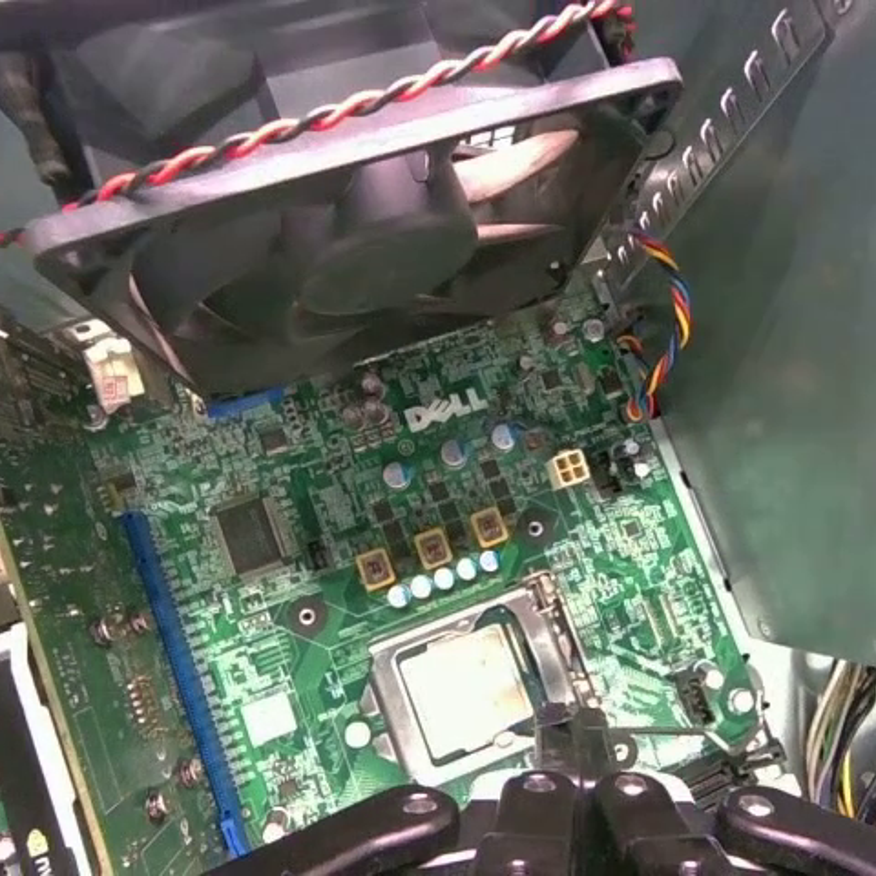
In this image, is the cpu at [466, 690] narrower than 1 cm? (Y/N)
N
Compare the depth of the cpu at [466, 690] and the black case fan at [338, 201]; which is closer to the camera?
black case fan
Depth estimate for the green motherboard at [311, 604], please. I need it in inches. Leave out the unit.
8.6
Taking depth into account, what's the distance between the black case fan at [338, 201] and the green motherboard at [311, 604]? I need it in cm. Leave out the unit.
13.7
